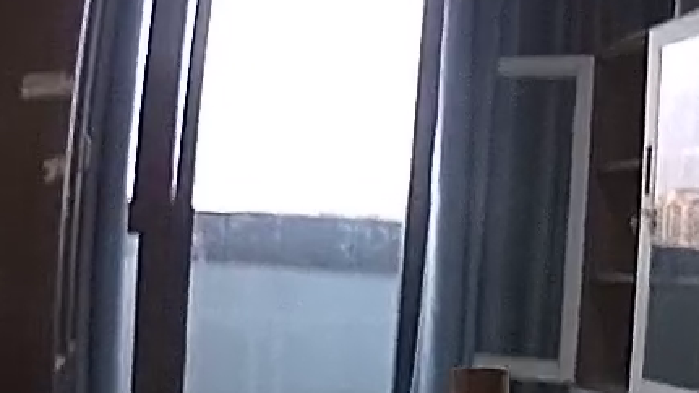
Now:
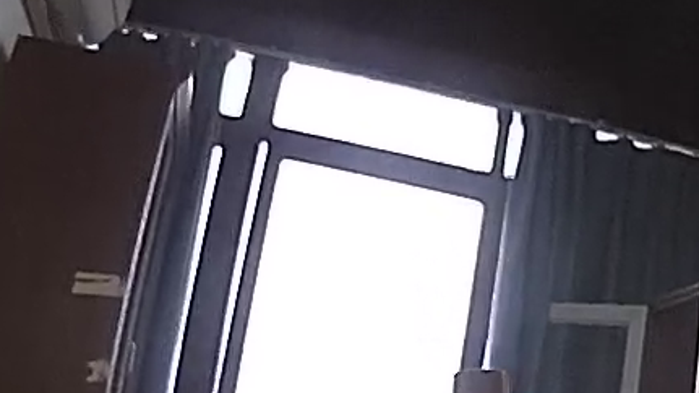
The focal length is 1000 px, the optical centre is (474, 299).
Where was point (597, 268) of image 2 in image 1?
[544, 21]
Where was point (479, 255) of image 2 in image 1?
[424, 17]
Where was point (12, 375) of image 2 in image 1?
out of view
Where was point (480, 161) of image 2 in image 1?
out of view
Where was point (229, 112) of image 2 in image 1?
out of view
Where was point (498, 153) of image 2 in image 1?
out of view
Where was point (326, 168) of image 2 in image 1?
out of view
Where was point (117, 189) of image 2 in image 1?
out of view
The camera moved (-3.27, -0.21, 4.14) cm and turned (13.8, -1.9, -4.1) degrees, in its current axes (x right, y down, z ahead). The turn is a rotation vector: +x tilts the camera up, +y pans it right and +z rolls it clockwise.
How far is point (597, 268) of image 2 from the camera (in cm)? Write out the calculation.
Match in image 1: (544, 21)
Lens distortion: too large to triangulate
Estimated depth ≈ 328.4 cm
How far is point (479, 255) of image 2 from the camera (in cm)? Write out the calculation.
Match in image 1: (424, 17)
Lens distortion: too large to triangulate
Estimated depth ≈ 334.6 cm
